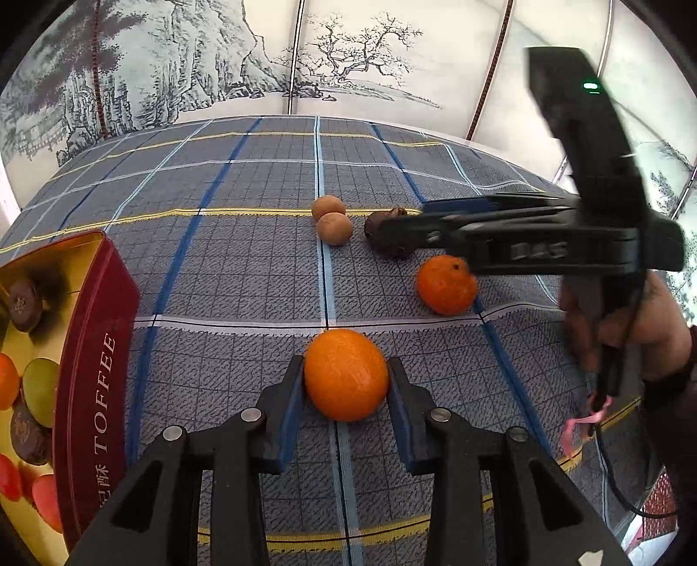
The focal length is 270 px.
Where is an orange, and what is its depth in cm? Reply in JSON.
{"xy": [346, 375], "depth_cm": 9.4}
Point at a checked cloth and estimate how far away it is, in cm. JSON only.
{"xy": [244, 279], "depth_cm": 15.6}
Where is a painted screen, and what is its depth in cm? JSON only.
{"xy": [349, 65], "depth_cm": 44.6}
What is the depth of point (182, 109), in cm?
41.9
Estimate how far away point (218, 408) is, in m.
0.11
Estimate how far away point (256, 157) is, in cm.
27.0
